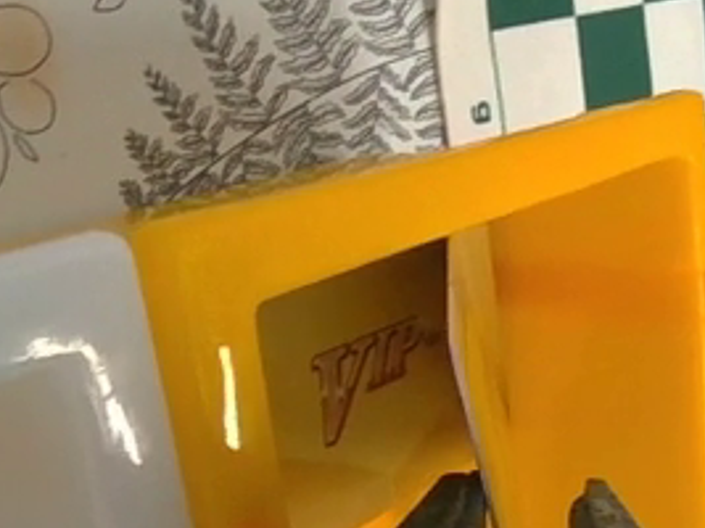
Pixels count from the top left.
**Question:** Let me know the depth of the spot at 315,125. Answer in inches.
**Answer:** Around 9.3in.

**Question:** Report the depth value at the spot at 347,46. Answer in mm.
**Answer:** Around 241mm.

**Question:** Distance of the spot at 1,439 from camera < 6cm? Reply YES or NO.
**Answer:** NO.

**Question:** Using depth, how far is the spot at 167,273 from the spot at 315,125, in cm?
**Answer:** Around 12.4cm.

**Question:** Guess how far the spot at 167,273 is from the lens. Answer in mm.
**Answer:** Around 115mm.

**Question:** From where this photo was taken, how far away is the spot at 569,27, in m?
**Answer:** Around 0.295m.

